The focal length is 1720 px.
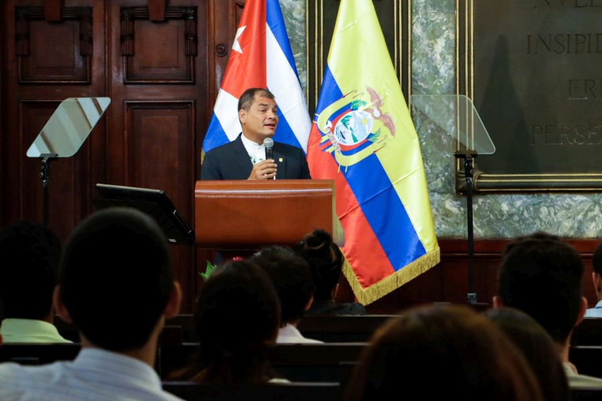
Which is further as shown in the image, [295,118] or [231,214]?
[295,118]

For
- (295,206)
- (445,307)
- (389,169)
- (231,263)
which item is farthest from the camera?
(389,169)

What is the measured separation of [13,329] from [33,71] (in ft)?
29.2

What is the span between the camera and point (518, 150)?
12.9m

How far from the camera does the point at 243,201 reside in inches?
304

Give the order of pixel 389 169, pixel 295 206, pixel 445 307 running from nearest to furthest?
pixel 445 307 < pixel 295 206 < pixel 389 169

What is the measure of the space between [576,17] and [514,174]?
126 cm

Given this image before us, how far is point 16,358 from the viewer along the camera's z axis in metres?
3.75

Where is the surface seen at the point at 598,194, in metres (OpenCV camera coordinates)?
(2.22, -0.04, 12.82)

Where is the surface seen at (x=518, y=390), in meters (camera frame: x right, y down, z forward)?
(0.21, 0.18, 1.66)

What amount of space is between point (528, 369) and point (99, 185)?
21.4ft

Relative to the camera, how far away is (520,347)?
258 centimetres

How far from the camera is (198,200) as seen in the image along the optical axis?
777 cm

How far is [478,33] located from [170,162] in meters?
2.60

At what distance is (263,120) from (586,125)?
365cm

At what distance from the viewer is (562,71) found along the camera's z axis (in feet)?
42.3

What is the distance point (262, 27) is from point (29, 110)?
239cm

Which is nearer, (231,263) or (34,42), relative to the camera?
(231,263)

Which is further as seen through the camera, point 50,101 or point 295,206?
point 50,101

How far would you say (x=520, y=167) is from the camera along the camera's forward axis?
506 inches

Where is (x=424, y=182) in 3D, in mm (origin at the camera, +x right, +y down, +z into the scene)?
(848, -122, 11820)

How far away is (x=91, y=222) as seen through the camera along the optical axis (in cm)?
266

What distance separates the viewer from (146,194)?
7.64m
